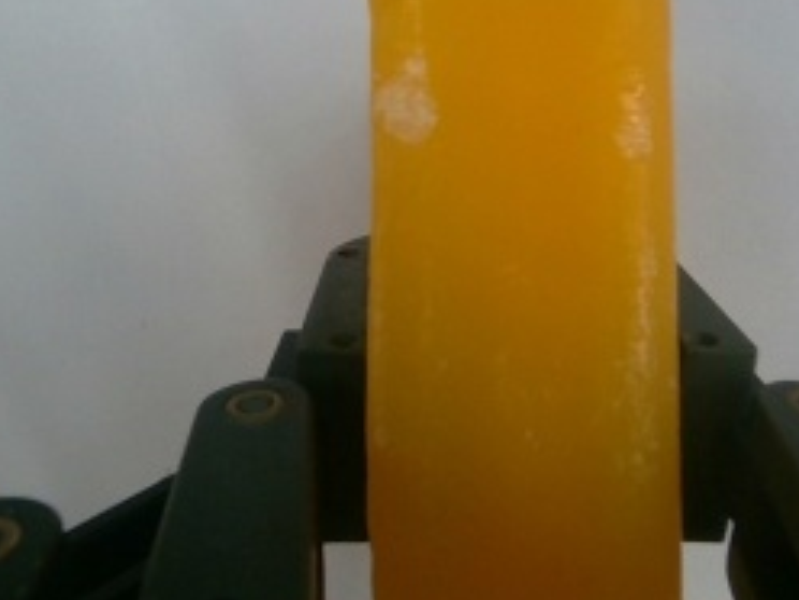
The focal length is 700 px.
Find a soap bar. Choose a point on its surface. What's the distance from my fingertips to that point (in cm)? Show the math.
Where the fingertips would meet: pixel (489, 292), depth ~ 11.2 cm
Soap bar: pixel (523, 275), depth ~ 6.9 cm
Ahead = object depth - fingertip depth = 6.9 - 11.2 = -4.3 cm
Right of the fingertips ~ 0.0 cm
Down from the fingertips ~ -0.4 cm
Distance = sqrt(ahead**2 + right**2 + down**2) = sqrt((-4.3)**2 + 0.0**2 + (-0.4)**2) = 4.3 cm
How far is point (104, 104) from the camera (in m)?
0.156
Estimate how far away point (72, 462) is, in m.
0.150
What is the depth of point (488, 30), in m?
0.069
